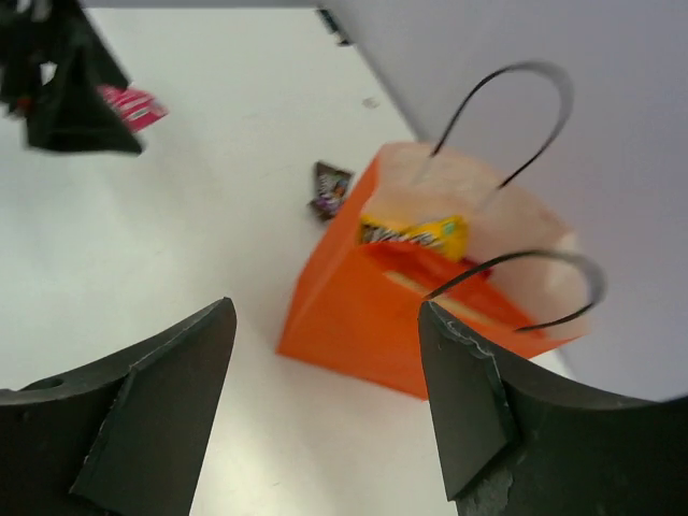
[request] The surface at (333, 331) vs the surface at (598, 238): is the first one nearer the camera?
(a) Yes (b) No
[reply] a
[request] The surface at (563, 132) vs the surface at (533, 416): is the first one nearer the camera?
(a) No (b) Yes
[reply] a
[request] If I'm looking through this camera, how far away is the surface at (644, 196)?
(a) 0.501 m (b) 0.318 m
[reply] a
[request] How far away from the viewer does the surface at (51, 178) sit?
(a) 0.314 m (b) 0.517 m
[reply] b
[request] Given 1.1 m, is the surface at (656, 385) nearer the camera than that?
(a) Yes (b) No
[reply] a
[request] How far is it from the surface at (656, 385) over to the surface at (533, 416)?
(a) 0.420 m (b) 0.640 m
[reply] b
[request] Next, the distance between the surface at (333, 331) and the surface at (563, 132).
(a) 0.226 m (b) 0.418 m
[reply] b
